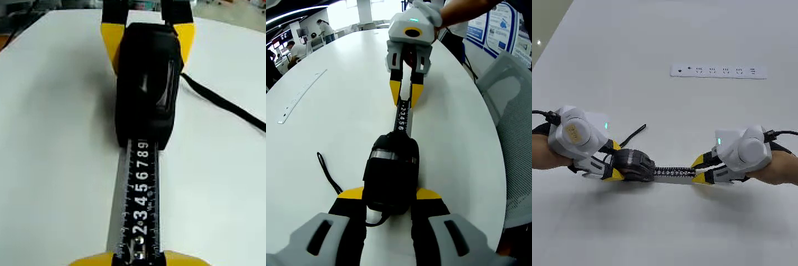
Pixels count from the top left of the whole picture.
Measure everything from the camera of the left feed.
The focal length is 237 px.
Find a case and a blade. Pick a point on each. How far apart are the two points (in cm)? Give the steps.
Case: at (149, 95), depth ~ 16.3 cm
Blade: at (138, 196), depth ~ 14.6 cm
Offset in the image plane ~ 6.7 cm
Depth offset = 16.3 - 14.6 = 1.7 cm
Total distance = sqrt(offset in the image plane**2 + depth offset**2) = sqrt(6.7**2 + 1.7**2) = 6.9 cm
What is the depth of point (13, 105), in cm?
22.4
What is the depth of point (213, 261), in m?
0.14
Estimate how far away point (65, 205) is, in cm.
15.6
